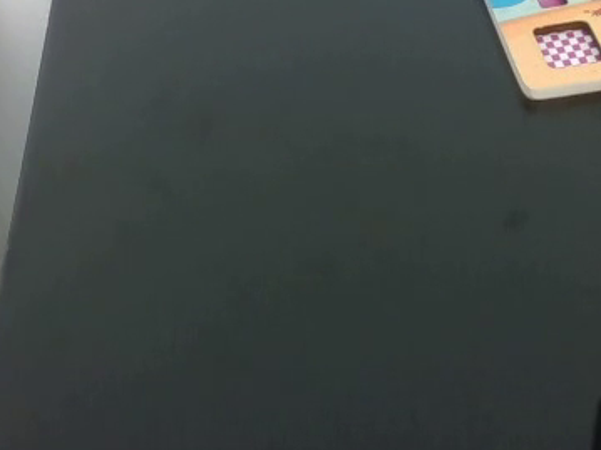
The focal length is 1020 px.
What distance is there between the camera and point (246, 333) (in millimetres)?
370

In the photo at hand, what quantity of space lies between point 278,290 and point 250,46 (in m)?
0.19

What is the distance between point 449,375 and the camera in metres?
0.34

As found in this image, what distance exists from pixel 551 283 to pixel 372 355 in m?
0.07

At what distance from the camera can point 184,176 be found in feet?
1.47

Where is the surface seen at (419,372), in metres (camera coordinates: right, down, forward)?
(0.040, 0.050, 0.346)

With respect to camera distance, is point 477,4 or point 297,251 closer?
point 297,251

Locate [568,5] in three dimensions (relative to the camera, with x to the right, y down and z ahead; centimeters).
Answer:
(13.3, -10.9, 50.8)

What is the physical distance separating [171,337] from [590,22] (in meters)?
0.26

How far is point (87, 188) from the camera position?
0.45 m

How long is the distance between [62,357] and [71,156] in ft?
0.42

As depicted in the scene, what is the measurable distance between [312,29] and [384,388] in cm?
24.7

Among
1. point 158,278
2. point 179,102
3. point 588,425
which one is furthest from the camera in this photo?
point 179,102

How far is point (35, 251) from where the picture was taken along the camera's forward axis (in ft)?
1.38

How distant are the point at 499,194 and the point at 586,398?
10.6cm

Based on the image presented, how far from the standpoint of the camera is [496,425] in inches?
12.82

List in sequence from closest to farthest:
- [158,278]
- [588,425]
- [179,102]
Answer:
[588,425], [158,278], [179,102]

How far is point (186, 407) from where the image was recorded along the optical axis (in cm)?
34.8

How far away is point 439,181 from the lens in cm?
42.2

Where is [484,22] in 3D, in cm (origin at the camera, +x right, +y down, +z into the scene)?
(9.3, -10.2, 51.4)

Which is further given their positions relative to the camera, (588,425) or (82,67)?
(82,67)

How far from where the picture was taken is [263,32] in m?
0.54
